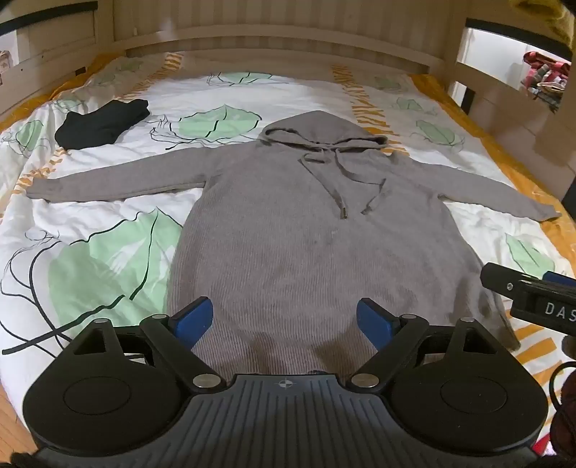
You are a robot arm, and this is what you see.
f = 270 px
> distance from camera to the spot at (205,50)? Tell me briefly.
The distance between the lens and the spot at (205,50) is 113.0 centimeters.
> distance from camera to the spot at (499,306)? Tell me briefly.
The distance between the lens and the spot at (499,306) is 30.4 centimeters.
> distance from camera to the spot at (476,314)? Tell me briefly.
The distance between the lens and the spot at (476,314) is 30.6 centimeters.
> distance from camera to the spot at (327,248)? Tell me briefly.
The distance between the lens and the spot at (327,248) is 38.7 centimeters.
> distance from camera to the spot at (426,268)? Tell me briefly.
The distance between the lens and the spot at (426,268) is 37.3 centimeters.
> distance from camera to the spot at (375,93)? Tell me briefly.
The distance between the lens and the spot at (375,93) is 99.1 centimeters.
